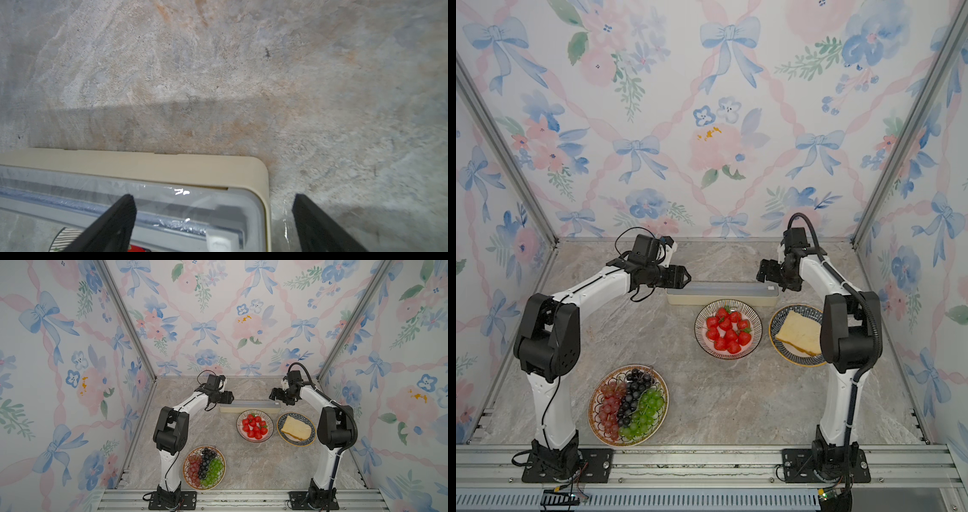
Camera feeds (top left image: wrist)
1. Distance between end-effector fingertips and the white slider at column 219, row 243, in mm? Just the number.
26
